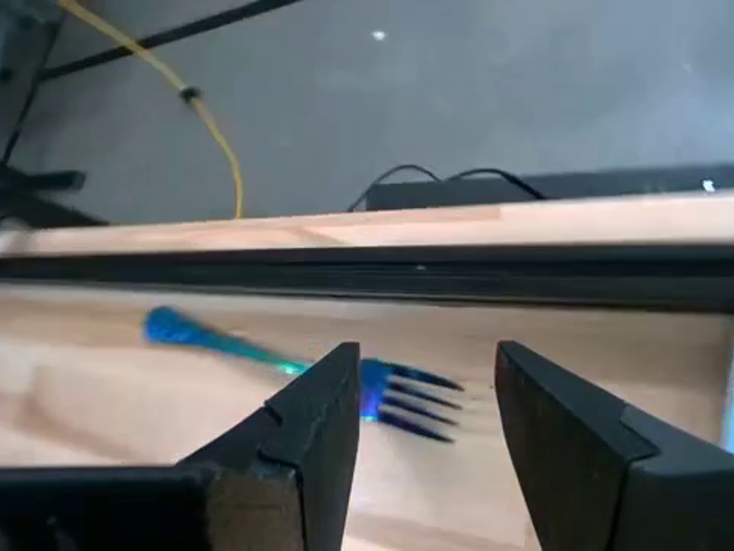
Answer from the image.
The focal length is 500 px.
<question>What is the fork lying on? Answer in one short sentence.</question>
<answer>The fork is lying on a light wooden surface.</answer>
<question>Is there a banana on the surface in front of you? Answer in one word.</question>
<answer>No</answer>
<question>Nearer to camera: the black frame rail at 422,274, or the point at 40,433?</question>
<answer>black frame rail at 422,274</answer>
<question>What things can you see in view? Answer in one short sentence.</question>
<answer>I can see a shiny blue-green fork, a wooden tabletop, a black rail, a yellow cable, black cables, a grey floor and my black gripper fingers.</answer>
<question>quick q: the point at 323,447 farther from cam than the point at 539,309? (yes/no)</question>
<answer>No.</answer>
